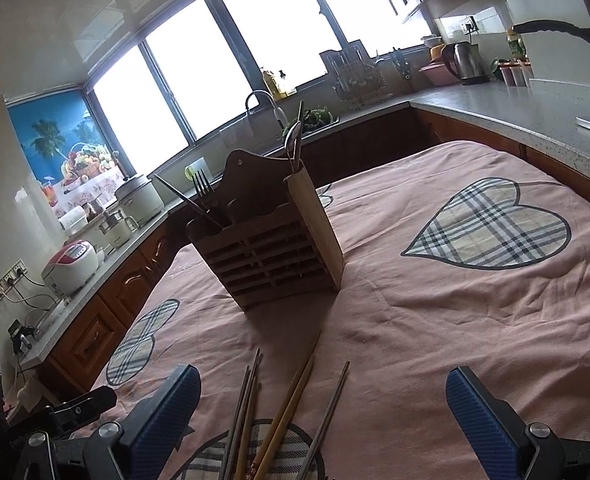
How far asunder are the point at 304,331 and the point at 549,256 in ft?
0.84

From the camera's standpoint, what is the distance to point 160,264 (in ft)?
4.76

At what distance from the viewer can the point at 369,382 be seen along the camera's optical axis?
7.94 inches

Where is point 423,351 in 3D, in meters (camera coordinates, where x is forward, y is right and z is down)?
(0.200, 0.098, 0.083)

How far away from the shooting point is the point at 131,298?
1208 mm

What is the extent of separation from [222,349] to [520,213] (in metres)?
0.39

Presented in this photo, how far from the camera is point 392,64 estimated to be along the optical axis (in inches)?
56.74

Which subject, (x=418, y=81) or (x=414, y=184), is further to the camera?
(x=418, y=81)

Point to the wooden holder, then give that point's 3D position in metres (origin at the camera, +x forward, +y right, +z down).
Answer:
[267, 258], at (0.333, -0.031, 0.021)

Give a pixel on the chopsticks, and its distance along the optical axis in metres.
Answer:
(267, 448), 0.184 metres

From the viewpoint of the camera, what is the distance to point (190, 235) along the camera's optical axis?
13.51 inches

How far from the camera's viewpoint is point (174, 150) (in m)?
2.23

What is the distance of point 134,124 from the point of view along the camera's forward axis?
215.1 centimetres

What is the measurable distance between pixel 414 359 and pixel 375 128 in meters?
1.27

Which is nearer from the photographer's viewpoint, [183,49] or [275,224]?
[275,224]

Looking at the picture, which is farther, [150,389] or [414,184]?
[414,184]

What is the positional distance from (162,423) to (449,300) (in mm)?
237

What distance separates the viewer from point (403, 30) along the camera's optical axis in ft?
5.16

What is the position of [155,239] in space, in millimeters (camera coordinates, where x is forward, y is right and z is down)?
(1483, -746, -21)
